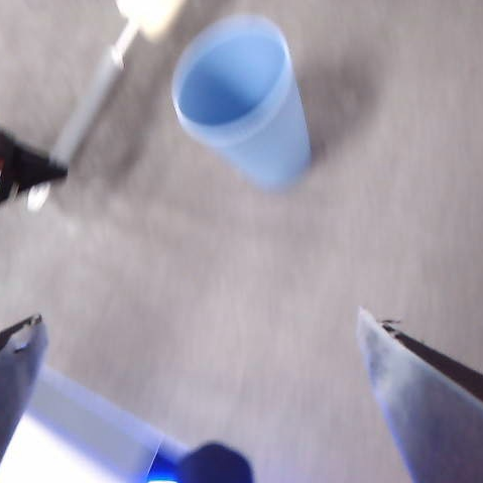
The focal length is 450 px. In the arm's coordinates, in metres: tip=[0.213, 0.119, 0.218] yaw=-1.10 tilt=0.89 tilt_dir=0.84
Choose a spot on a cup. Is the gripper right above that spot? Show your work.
Cup: pixel (235, 92)
Spot straight below the gripper: (329, 402)
Error right in the image ≈ -0.037 m
Error up in the image ≈ 0.223 m
Image right, in the arm's axes = (cos(yaw), sin(yaw)) = (cos(-1.10), sin(-1.10)) = (0.454, -0.891)
Image up, in the arm's axes = (-sin(yaw), cos(yaw)) = (0.891, 0.454)
Move = error right · image right + error up · image up = -0.037 · (0.454, -0.891) + 0.223 · (0.891, 0.454) = (0.182, 0.134) m
New position = tip + move = (0.213, 0.119) + (0.182, 0.134) = (0.395, 0.253) m
Length of the move = √(0.182² + 0.134²) = 0.226 m
Lined up (within 0.02 m)? 0.226 ≥ 0.02, so no
